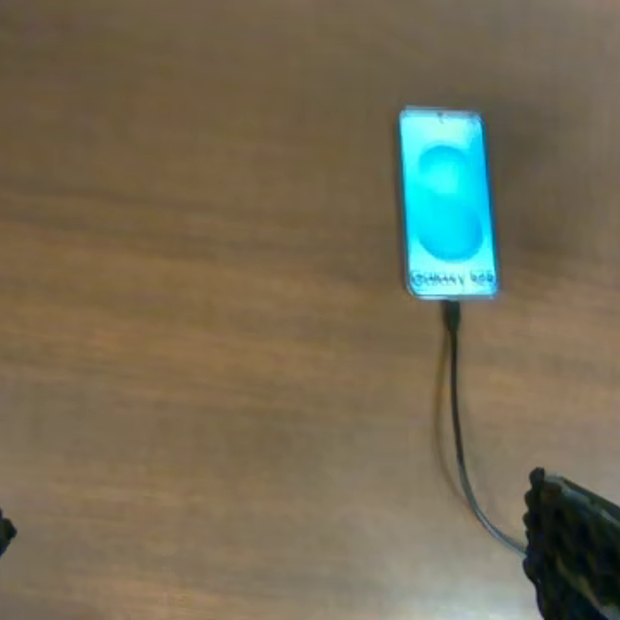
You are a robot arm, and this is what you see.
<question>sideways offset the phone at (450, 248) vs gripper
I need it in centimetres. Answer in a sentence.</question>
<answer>It comes to 13.5 centimeters right.</answer>
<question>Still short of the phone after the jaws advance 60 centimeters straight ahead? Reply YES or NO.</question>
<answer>NO</answer>
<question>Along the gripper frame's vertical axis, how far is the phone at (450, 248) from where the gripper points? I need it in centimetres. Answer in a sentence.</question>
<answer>It's 7.1 centimeters down in the gripper's frame.</answer>
